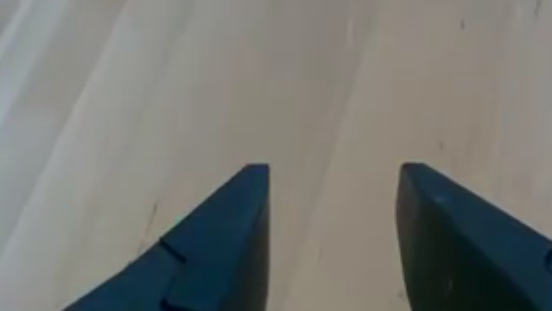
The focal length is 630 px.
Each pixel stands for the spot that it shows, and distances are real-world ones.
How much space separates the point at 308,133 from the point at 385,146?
3.0 centimetres

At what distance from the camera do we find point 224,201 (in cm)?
9.2

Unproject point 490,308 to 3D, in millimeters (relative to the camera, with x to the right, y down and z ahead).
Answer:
(24, 17, 71)

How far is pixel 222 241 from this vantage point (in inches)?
3.10

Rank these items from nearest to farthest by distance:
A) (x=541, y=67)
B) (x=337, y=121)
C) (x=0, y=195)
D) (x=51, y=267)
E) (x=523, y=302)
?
(x=523, y=302)
(x=541, y=67)
(x=337, y=121)
(x=51, y=267)
(x=0, y=195)

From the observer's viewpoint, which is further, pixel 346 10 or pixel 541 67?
pixel 346 10

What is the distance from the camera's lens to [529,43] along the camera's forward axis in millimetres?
198

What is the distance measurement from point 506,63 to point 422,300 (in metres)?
0.129

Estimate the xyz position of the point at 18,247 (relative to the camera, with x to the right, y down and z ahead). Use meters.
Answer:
(-0.108, 0.038, 0.268)

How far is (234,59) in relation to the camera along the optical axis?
25.7 cm

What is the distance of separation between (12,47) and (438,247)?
31.6 centimetres

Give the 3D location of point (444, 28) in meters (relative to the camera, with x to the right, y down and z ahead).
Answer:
(0.058, -0.044, 0.215)

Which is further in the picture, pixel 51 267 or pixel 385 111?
pixel 51 267

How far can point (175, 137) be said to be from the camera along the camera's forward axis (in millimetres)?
253

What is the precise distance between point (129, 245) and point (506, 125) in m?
0.140

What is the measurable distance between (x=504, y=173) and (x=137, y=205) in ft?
0.447

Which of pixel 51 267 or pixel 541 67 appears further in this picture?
pixel 51 267

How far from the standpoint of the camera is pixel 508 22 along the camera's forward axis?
20.5 centimetres

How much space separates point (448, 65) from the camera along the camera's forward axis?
0.684 feet

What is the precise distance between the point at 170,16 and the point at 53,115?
0.073m

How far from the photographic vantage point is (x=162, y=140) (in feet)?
0.839

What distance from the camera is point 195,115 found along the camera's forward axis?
25.4 cm

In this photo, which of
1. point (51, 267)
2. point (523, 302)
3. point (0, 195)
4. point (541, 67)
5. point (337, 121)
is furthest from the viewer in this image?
point (0, 195)
